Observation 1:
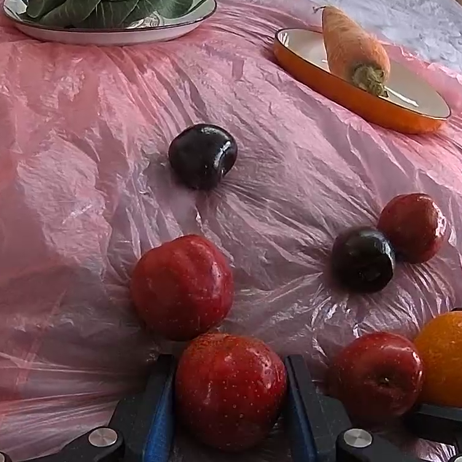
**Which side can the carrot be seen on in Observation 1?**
Right.

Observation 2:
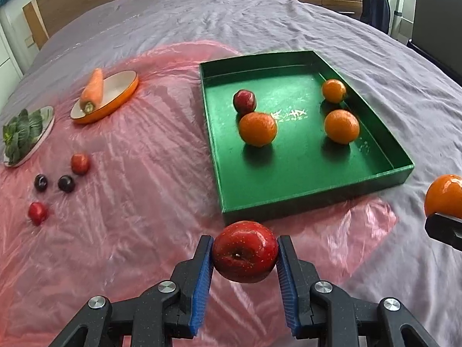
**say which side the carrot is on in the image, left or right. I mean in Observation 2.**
Left.

